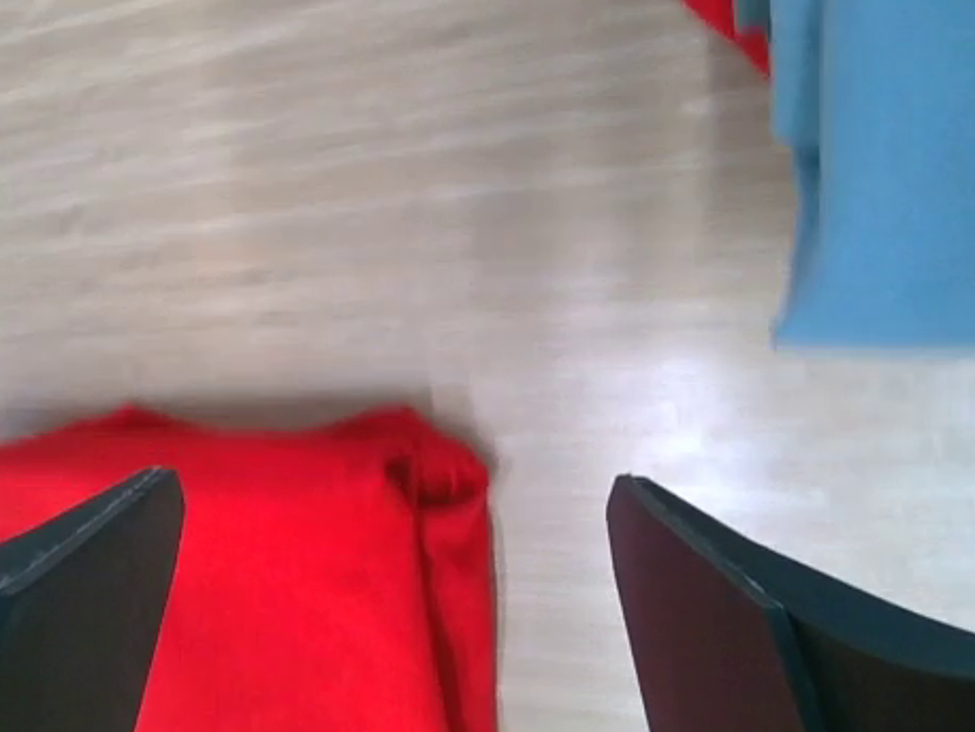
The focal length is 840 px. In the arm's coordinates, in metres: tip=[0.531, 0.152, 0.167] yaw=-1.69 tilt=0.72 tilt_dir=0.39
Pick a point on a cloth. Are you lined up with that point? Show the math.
Cloth: at (318, 724)
Going straight down, the gripper lands at: (568, 335)
Gap right in the image ≈ -0.084 m
Gap up in the image ≈ -0.161 m
Image right, in the arm's axes = (cos(yaw), sin(yaw)) = (cos(-1.69), sin(-1.69)) = (-0.119, -0.993)
Image up, in the arm's axes = (-sin(yaw), cos(yaw)) = (0.993, -0.119)
Move = gap right × image right + gap up × image up = -0.084 × (-0.119, -0.993) + (-0.161) × (0.993, -0.119) = (-0.150, 0.103) m
Goal = tip + move = (0.531, 0.152) + (-0.150, 0.103) = (0.381, 0.255) m
Length of the move = √((-0.150)² + 0.103²) = 0.182 m
Lined up (within 0.02 m)? 0.182 ≥ 0.02, so no
